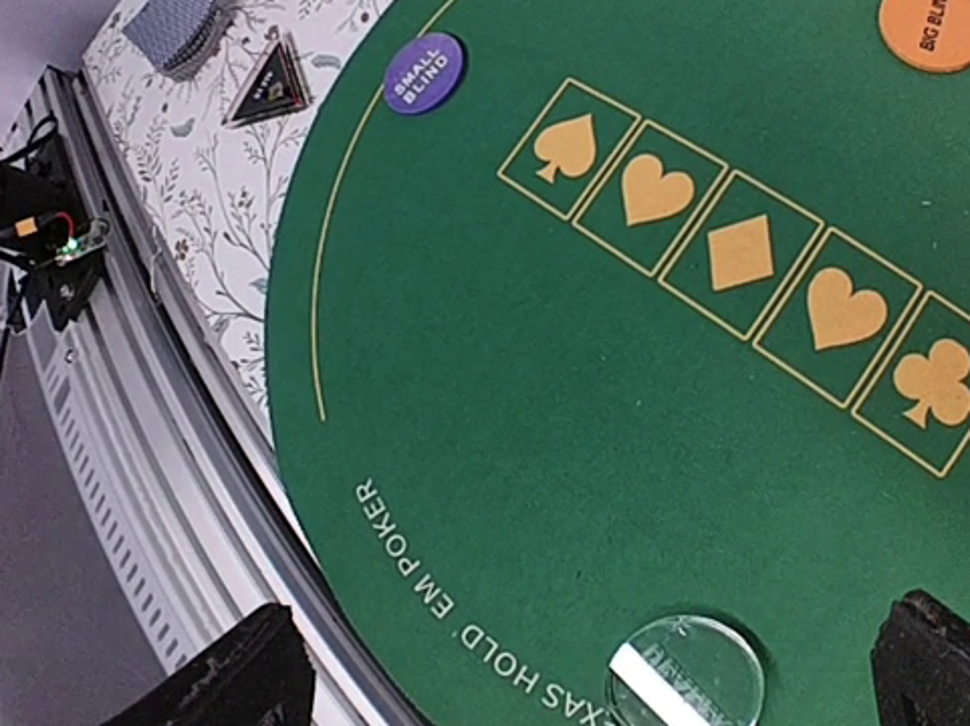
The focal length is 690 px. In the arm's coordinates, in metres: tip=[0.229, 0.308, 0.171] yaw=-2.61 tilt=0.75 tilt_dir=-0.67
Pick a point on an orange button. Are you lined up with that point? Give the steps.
Orange button: pixel (932, 17)
Spot straight below the gripper: (733, 536)
Error right in the picture: about 0.106 m
Error up in the picture: about 0.200 m
Picture right, in the arm's axes = (cos(yaw), sin(yaw)) = (cos(-2.61), sin(-2.61)) = (-0.862, -0.507)
Picture up, in the arm's axes = (-sin(yaw), cos(yaw)) = (0.507, -0.862)
Move = error right * picture right + error up * picture up = 0.106 * (-0.862, -0.507) + 0.200 * (0.507, -0.862) = (0.010, -0.226) m
Target = tip + move = (0.229, 0.308) + (0.010, -0.226) = (0.239, 0.082) m
Length of the move = sqrt(0.010^2 + (-0.226)^2) = 0.226 m
Lined up (within 0.02 m)? 0.226 >= 0.02, so no
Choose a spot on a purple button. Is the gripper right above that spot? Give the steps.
Purple button: pixel (426, 71)
Spot straight below the gripper: (733, 536)
Error right in the picture: about -0.134 m
Error up in the picture: about 0.220 m
Picture right, in the arm's axes = (cos(yaw), sin(yaw)) = (cos(-2.61), sin(-2.61)) = (-0.862, -0.507)
Picture up, in the arm's axes = (-sin(yaw), cos(yaw)) = (0.507, -0.862)
Move = error right * picture right + error up * picture up = -0.134 * (-0.862, -0.507) + 0.220 * (0.507, -0.862) = (0.227, -0.122) m
Target = tip + move = (0.229, 0.308) + (0.227, -0.122) = (0.456, 0.186) m
Length of the move = sqrt(0.227^2 + (-0.122)^2) = 0.258 m
Lined up (within 0.02 m)? 0.258 >= 0.02, so no
